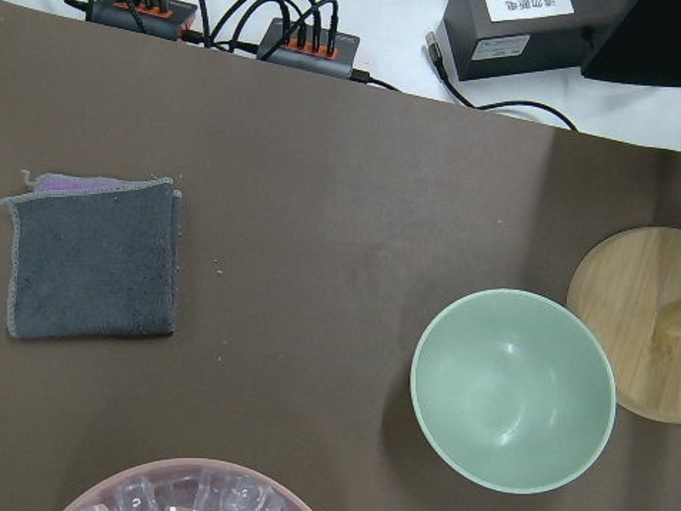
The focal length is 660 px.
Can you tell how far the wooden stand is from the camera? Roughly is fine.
Around 50 centimeters.

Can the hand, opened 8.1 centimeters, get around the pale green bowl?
No.

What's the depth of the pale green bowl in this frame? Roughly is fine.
Around 48 centimeters.

